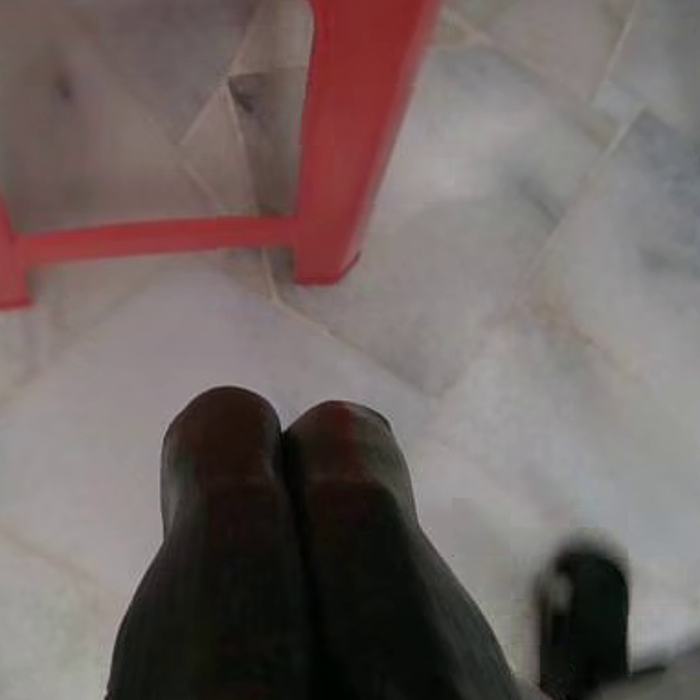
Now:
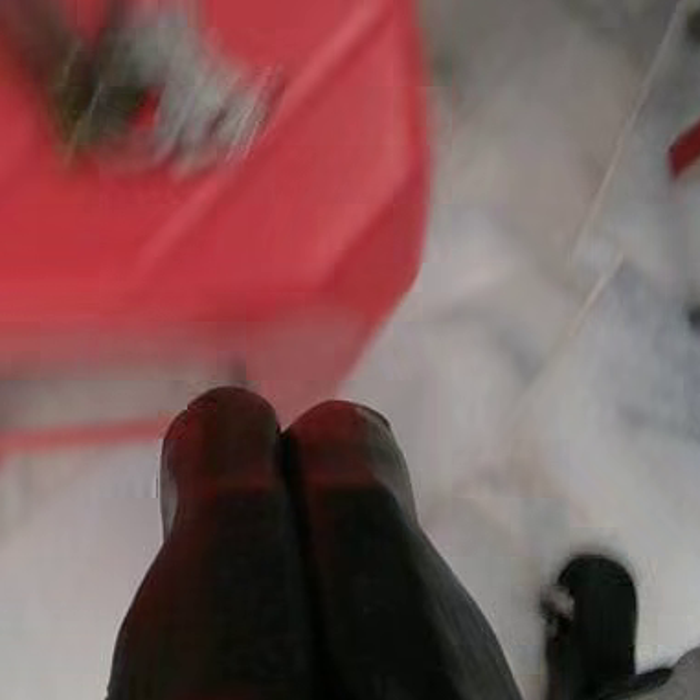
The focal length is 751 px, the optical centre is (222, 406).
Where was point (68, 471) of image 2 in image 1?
[100, 310]
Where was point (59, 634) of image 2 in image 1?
[92, 471]
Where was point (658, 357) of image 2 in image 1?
[678, 203]
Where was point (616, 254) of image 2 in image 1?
[635, 104]
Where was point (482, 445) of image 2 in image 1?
[507, 287]
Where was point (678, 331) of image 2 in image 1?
[698, 177]
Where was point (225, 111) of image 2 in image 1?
out of view
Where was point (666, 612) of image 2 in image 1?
[691, 450]
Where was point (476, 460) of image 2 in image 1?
[502, 301]
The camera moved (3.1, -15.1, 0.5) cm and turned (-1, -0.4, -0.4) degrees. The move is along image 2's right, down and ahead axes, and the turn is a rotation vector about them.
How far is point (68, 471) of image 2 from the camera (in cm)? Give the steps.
Same point in image 1: (100, 310)
Lens distortion: small
Without the rotation = (100, 310) rotated by (1, 0.4, 0.4) degrees = (106, 296)
Disparity in y = 296 − 471 = -175 px
Pixels from centre = 296 − 406 = -110 px
Depth = (focal length × move down − pixels from centre × move ahead) / disparity = (751 × (-15.1) − (-110) × 0.5) / (-175) = (-11340.1 − (-55)) / (-175) = -11285.1 / (-175) = 64.5 cm
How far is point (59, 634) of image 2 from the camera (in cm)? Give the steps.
Same point in image 1: (92, 471)
Lens distortion: small
Without the rotation = (92, 471) rotated by (1, 0.4, 0.4) degrees = (97, 457)
Disparity in y = 457 − 634 = -177 px
Pixels from centre = 457 − 406 = 51 px
Depth = (focal length × move down − pixels from centre × move ahead) / disparity = (751 × (-15.1) − 51 × 0.5) / (-177) = (-11340.1 − 25.5) / (-177) = -11365.6 / (-177) = 64.2 cm
